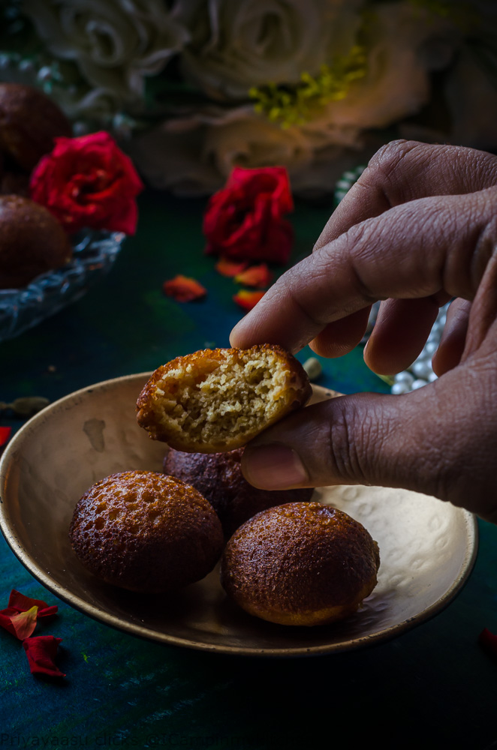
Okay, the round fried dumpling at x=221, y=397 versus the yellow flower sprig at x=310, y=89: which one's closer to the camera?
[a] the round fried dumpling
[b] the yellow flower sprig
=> [a]
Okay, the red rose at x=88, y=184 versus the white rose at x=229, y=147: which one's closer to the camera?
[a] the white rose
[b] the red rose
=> [b]
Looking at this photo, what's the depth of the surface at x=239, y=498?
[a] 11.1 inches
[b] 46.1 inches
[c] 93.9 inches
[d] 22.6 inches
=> [a]
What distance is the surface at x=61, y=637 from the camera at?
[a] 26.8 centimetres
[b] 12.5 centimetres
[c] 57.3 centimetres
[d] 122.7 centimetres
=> [a]
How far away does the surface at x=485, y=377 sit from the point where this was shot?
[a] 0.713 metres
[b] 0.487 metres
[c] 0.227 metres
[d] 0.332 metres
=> [c]
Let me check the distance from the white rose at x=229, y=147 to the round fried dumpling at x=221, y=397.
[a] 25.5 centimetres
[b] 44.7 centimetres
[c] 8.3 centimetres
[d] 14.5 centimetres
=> [a]
